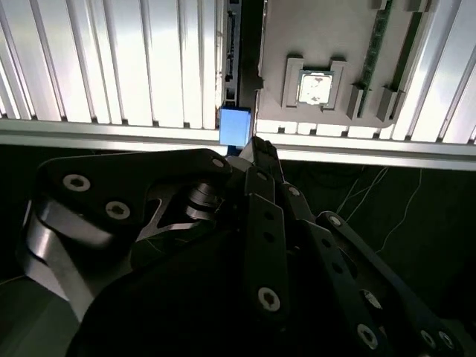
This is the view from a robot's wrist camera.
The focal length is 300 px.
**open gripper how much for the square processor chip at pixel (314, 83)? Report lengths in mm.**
35 millimeters

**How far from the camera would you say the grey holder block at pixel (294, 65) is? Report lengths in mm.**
313 millimeters

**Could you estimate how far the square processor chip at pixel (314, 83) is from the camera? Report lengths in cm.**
32.0 centimeters

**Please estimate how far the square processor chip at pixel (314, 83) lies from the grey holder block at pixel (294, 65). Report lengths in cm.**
3.0 centimeters

